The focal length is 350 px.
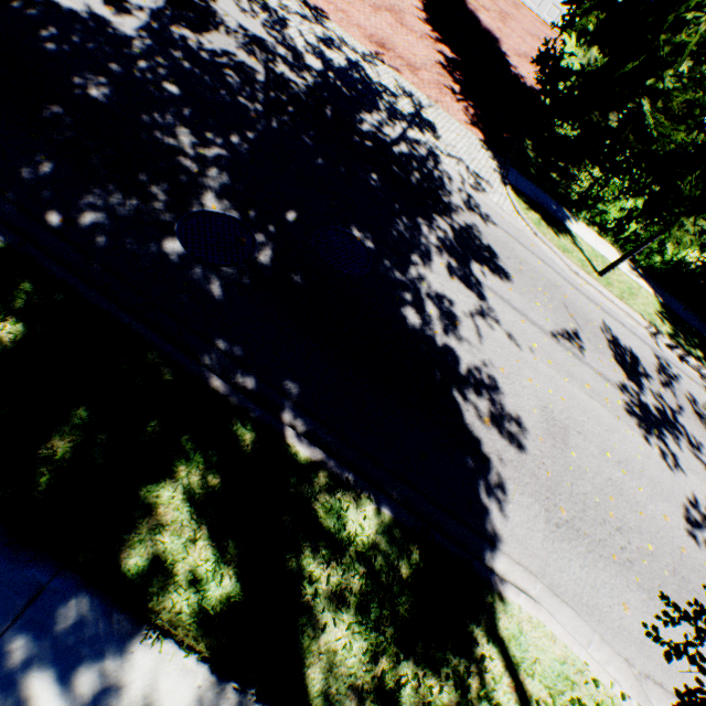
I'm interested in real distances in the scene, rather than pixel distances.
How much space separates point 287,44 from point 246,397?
10.2 meters

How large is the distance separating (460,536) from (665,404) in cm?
741

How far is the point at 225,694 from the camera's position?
116 inches

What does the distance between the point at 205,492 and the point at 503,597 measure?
3814mm

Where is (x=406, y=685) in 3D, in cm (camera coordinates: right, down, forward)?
(53, 331, 351)

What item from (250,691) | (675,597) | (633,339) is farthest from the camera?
(633,339)

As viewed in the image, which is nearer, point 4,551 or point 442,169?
point 4,551

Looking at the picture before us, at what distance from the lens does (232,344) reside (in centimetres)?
464

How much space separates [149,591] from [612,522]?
22.2 feet

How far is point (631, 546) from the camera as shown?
5.81 metres

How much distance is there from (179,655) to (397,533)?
2384 mm

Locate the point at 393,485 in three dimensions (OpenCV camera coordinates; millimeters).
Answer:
(527, 1739, 4617)

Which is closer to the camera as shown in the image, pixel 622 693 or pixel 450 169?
pixel 622 693

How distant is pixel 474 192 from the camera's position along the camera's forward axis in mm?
9836

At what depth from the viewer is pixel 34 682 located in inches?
102

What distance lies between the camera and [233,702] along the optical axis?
9.70 feet

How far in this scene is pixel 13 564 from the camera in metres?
2.82

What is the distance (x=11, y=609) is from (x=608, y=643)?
22.0 ft

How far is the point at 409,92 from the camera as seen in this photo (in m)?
11.5

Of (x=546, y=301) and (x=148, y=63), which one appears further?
(x=546, y=301)

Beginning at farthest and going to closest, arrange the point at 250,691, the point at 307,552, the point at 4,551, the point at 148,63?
the point at 148,63, the point at 307,552, the point at 250,691, the point at 4,551

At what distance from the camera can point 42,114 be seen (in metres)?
5.14

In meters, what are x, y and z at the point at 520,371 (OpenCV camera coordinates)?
(3.25, 0.35, 6.86)
